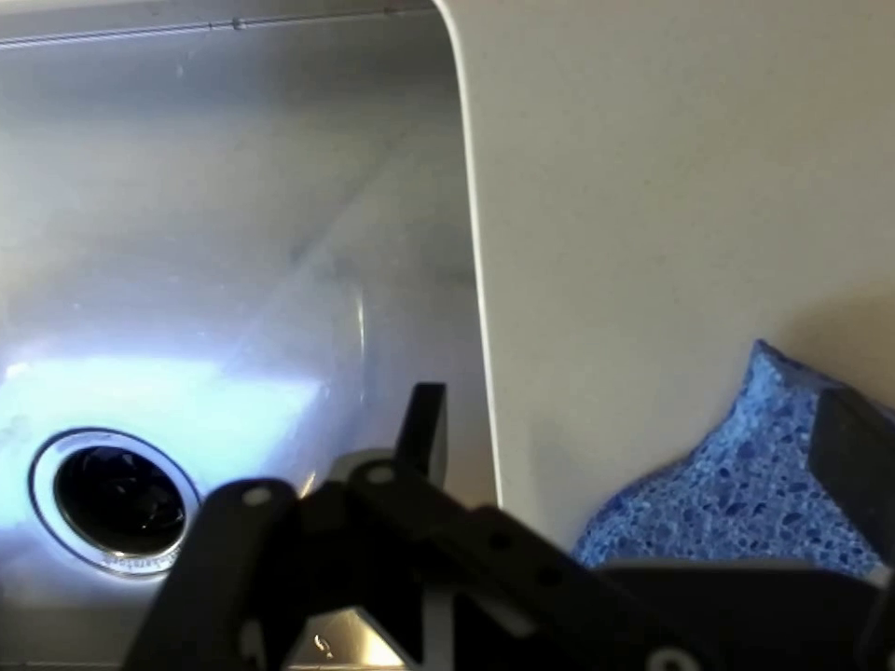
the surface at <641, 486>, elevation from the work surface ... 0.0 inches.
